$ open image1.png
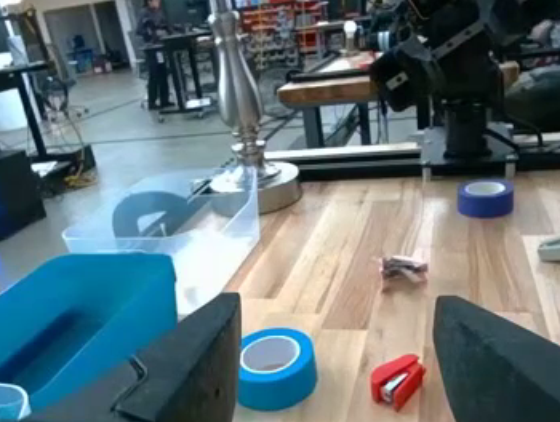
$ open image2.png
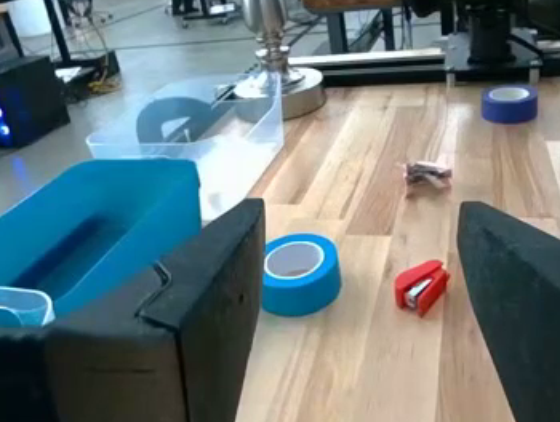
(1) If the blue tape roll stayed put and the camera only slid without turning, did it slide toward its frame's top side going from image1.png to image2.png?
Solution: No
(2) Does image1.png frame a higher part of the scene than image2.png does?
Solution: Yes
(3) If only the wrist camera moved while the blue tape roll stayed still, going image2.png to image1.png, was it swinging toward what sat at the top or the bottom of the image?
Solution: The top
